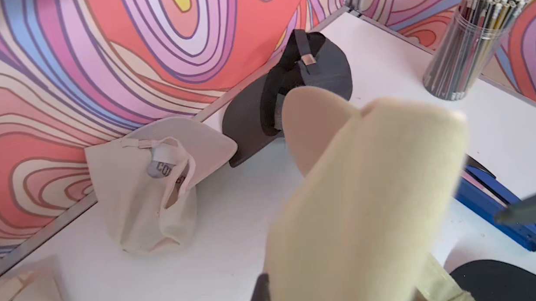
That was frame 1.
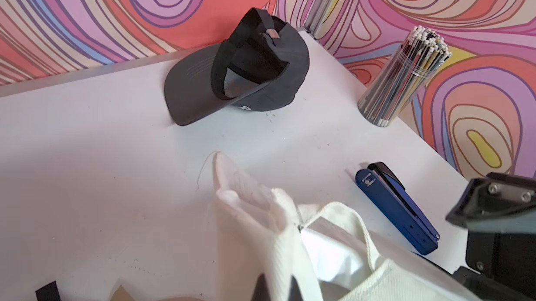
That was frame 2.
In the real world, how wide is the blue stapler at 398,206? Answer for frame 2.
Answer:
The width across the blue stapler at 398,206 works out to 0.051 m.
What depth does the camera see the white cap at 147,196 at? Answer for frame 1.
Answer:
The distance between the lens and the white cap at 147,196 is 0.454 m.
